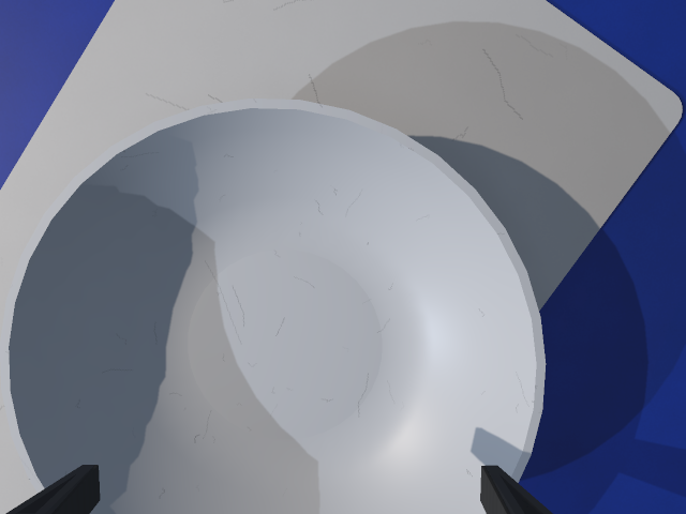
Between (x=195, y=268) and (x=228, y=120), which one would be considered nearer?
(x=228, y=120)

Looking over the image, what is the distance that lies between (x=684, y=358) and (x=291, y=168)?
17.3cm

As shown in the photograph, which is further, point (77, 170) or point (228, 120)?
point (77, 170)

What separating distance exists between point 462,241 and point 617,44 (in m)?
0.100

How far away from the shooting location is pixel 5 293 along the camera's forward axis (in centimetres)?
22.6

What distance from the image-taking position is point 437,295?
20.9 centimetres

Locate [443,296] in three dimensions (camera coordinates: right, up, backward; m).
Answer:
(0.037, -0.014, -0.208)

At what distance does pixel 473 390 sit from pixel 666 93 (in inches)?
5.27

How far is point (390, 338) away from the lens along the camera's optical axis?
0.725 feet

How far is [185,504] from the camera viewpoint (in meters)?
0.214

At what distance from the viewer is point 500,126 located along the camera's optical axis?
216mm

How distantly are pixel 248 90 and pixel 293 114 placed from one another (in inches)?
1.90

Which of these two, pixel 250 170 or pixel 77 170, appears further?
pixel 77 170

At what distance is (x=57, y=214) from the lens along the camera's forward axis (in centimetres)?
18.0

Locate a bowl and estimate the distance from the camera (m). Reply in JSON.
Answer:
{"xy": [272, 322], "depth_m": 0.221}

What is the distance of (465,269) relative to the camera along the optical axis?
0.197 metres

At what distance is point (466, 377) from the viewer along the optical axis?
207 millimetres

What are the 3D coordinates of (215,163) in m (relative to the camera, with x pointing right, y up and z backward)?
(-0.044, 0.033, -0.195)
